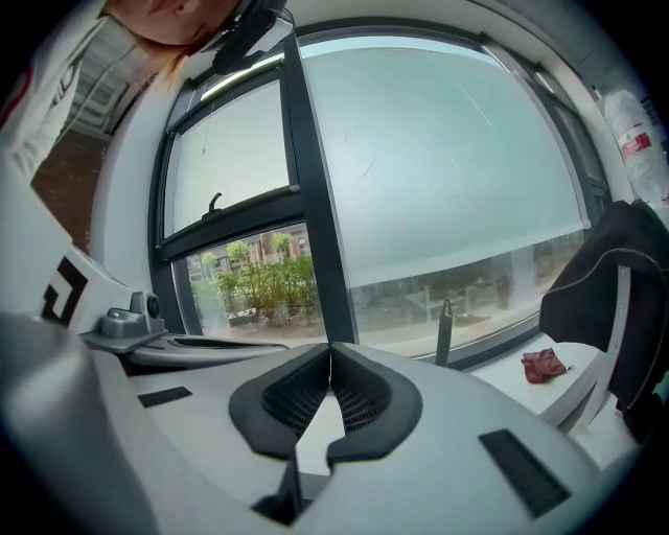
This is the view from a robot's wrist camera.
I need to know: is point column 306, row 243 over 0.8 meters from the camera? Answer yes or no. no
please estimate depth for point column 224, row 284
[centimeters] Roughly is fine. approximately 60 centimeters
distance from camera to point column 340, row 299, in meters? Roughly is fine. approximately 0.41 meters
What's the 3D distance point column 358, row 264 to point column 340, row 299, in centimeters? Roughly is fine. approximately 14 centimeters
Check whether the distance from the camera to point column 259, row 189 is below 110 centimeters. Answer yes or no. yes
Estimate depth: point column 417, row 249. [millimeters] approximately 471 millimeters
